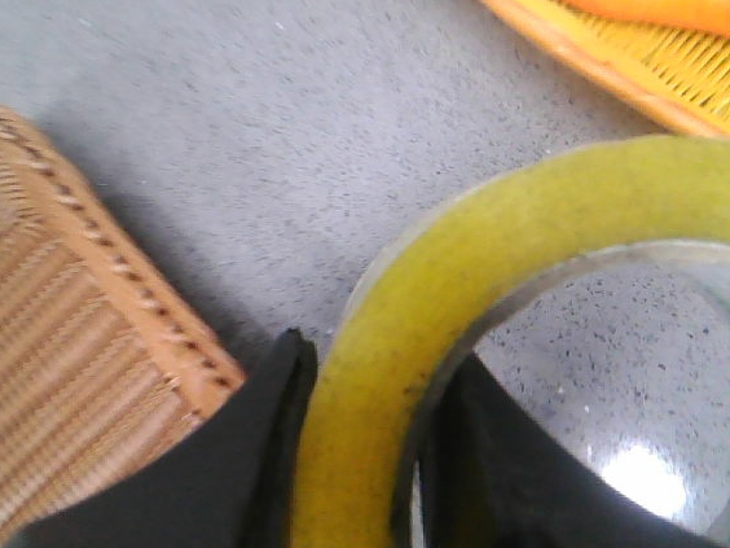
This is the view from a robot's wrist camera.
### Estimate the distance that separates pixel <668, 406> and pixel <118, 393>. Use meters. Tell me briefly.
About 0.270 m.

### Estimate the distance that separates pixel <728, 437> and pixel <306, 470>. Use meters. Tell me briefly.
About 0.265 m.

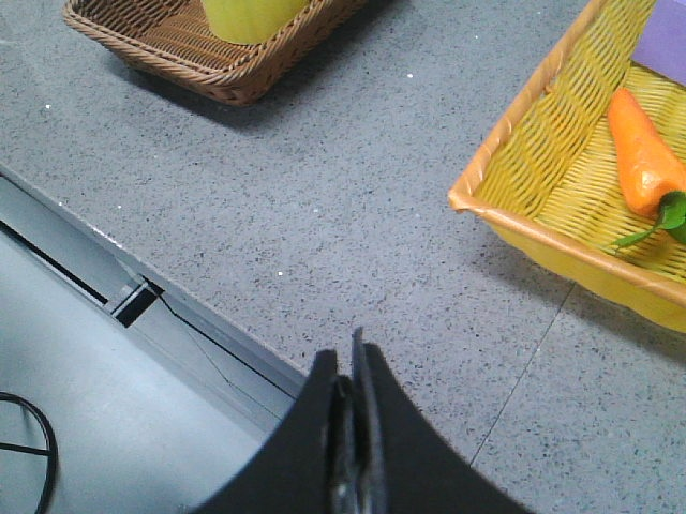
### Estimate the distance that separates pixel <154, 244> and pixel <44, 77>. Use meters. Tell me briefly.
About 0.293 m.

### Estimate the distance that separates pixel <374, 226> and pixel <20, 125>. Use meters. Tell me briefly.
About 0.380 m.

